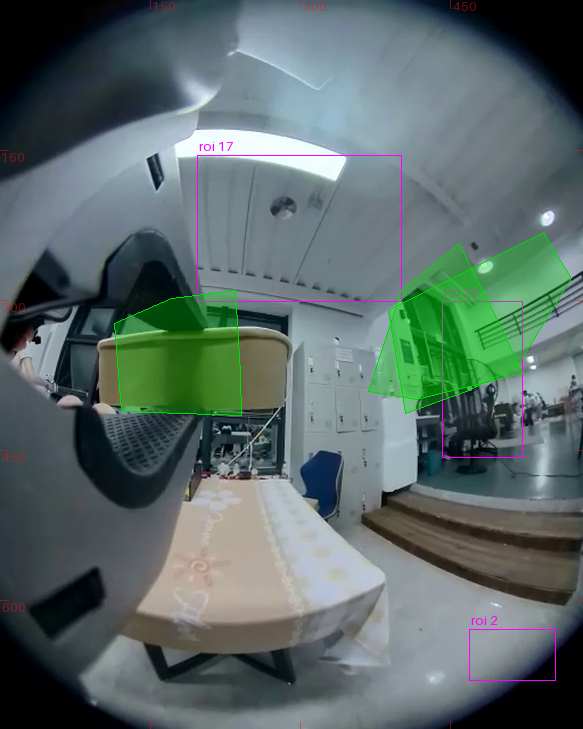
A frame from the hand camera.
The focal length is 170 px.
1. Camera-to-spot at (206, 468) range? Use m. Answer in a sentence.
The depth of the spot at (206, 468) is 2.03 metres.
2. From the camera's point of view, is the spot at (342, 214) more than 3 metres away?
no
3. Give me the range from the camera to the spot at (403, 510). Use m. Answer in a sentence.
The range from the camera to the spot at (403, 510) is 1.40 metres.
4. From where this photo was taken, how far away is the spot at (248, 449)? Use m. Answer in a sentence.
The camera sees the spot at (248, 449) at a depth of 2.44 metres.
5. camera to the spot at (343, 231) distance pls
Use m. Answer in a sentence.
The z-distance from the camera to the spot at (343, 231) is 1.79 metres.
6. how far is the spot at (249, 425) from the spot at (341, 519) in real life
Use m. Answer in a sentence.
Going straight from the spot at (341, 519) to the spot at (249, 425) covers 1.65 metres.
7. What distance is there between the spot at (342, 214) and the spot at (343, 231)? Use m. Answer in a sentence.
The spot at (342, 214) and the spot at (343, 231) are 0.24 metres apart.
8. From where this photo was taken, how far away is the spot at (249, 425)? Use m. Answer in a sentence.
In this image, the depth of the spot at (249, 425) is roughly 2.37 metres.
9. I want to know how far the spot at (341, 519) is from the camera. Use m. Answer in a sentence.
The spot at (341, 519) appears at a camera distance of 1.47 metres.
